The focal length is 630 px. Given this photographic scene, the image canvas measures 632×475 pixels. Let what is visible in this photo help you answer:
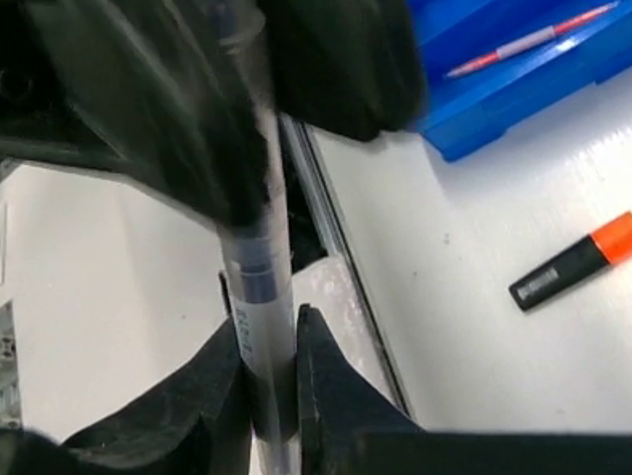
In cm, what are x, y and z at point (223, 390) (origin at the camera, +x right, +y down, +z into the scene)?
(-1.4, 2.3, 9.5)

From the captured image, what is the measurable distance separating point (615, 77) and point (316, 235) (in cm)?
29.4

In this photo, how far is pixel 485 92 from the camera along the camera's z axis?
18.61 inches

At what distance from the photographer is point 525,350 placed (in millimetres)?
489

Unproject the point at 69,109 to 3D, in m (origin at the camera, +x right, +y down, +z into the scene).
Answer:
(-0.042, -0.022, 0.106)

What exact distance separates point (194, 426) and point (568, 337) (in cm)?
44.9

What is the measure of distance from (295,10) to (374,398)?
53mm

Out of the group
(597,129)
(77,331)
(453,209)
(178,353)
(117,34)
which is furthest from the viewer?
(77,331)

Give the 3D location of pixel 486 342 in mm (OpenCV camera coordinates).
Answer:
(137, 84, 507)

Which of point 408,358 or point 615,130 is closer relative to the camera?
point 615,130

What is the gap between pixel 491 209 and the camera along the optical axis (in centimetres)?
53.3

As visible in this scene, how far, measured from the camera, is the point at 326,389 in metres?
0.093

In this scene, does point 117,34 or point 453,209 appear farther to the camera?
point 453,209

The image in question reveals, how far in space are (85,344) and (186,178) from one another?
0.767 metres

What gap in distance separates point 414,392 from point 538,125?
9.68 inches

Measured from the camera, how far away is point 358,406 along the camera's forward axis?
0.284 ft

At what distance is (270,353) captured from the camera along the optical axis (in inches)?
4.55

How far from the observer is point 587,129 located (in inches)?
19.95

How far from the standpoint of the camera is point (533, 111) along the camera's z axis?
526 millimetres

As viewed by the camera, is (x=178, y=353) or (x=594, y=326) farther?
(x=178, y=353)

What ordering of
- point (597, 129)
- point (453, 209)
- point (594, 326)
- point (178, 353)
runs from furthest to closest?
point (178, 353)
point (453, 209)
point (597, 129)
point (594, 326)

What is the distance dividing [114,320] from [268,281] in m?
0.697

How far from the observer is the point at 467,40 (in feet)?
1.799
